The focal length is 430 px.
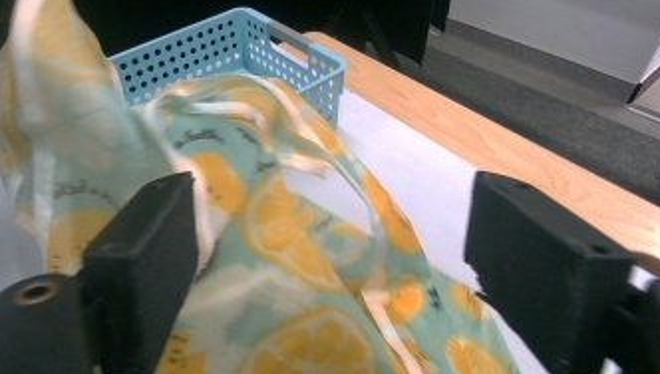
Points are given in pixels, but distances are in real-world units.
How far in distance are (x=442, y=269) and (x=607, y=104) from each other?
1538mm

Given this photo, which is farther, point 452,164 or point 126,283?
point 452,164

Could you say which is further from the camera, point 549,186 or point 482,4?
point 482,4

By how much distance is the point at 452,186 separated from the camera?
1.397ft

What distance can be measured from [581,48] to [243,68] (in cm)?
146.5

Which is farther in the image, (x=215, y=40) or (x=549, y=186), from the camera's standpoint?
(x=215, y=40)

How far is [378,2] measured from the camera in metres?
1.68

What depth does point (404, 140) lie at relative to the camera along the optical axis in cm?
47.1

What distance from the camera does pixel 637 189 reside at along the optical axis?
4.287ft

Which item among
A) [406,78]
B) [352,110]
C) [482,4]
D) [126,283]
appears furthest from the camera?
[482,4]

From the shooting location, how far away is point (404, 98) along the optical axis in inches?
22.38

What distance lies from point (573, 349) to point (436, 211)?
33.8 cm

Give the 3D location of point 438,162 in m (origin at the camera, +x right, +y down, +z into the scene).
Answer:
(0.109, -0.025, 0.448)

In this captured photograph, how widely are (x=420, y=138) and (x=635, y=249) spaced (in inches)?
8.47

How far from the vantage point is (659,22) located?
1.40 metres

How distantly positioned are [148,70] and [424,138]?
1.101 ft

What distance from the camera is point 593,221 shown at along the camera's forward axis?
428mm

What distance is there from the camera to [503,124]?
1.54 meters

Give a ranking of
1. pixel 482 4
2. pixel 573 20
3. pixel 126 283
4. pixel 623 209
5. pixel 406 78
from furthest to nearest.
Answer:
1. pixel 482 4
2. pixel 573 20
3. pixel 406 78
4. pixel 623 209
5. pixel 126 283

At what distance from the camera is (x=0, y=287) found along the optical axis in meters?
0.36

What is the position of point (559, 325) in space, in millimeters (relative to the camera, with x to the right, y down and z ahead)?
(38, 23, 75)

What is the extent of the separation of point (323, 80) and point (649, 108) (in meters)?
1.59

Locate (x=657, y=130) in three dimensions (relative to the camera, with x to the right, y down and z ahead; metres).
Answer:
(1.060, -0.186, 1.489)
